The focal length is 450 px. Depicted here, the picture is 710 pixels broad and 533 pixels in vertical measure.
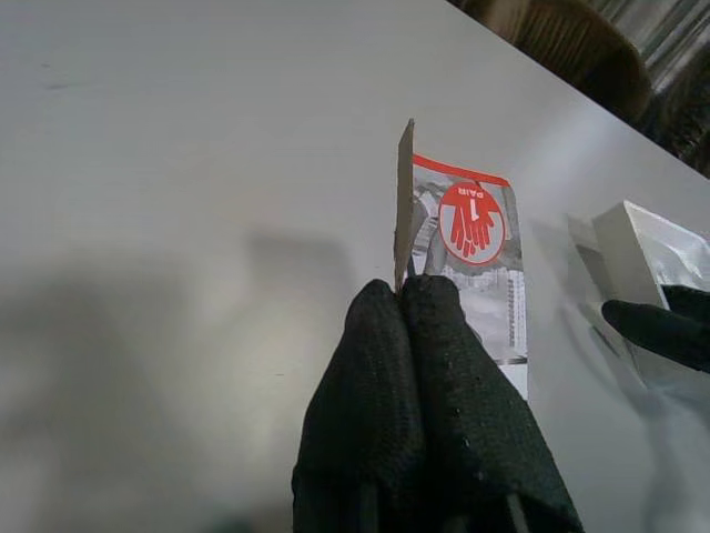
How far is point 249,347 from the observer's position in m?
0.212

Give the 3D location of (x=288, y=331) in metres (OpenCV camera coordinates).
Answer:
(-0.034, 0.032, 0.225)

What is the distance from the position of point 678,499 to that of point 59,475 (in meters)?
0.313

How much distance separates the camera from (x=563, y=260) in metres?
0.376

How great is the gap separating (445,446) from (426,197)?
0.097 m

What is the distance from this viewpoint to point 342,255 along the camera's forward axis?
0.271 m

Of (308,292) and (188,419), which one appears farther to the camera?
(308,292)

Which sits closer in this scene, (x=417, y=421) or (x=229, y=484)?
(x=417, y=421)

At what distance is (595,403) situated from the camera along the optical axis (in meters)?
0.282

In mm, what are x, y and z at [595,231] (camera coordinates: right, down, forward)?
(211, -31, 397)

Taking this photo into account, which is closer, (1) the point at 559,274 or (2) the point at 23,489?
(2) the point at 23,489

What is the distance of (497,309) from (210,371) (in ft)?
0.420

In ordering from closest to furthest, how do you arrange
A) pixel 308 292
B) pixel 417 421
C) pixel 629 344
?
pixel 417 421 < pixel 308 292 < pixel 629 344

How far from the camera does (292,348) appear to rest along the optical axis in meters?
0.220

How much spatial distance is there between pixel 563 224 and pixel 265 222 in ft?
0.937

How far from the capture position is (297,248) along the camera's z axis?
262 millimetres

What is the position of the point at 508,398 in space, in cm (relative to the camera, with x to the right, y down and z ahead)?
(2.2, 1.9, 6.5)

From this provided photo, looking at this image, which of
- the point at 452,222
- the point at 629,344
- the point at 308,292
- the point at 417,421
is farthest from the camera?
the point at 629,344

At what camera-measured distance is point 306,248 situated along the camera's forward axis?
0.866ft

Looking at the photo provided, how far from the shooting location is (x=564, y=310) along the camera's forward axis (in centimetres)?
33.1

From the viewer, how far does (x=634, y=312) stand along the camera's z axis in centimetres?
30.6

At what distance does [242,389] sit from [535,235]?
0.286 metres

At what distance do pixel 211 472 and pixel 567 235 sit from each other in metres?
0.356
